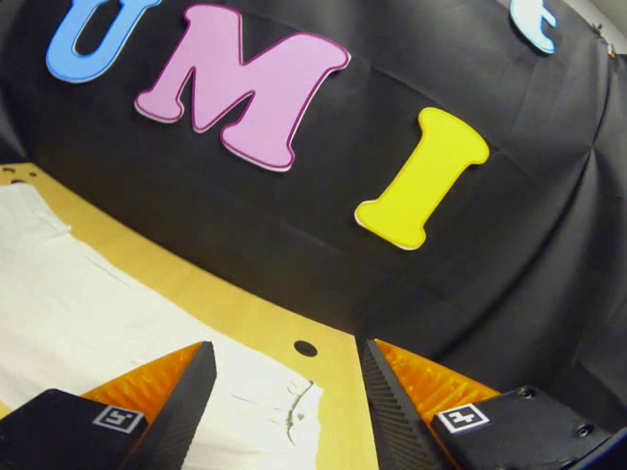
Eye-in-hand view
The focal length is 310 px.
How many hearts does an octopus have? Three hearts
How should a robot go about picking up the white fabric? Pinch a loose fold or edge gently and lift slowly so the fabric doesn't snag or tear.
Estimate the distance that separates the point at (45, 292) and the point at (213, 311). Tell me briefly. Straight line: 0.313 m.
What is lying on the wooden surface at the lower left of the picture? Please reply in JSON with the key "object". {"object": "white cloth"}
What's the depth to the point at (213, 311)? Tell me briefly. It's about 0.530 m away.
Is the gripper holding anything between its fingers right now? No, the gripper's fingers are apart and nothing is held between them.
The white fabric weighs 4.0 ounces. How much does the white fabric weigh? The white fabric weighs 4.0 ounces.
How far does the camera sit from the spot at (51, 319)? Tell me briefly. Its depth is about 0.259 m.
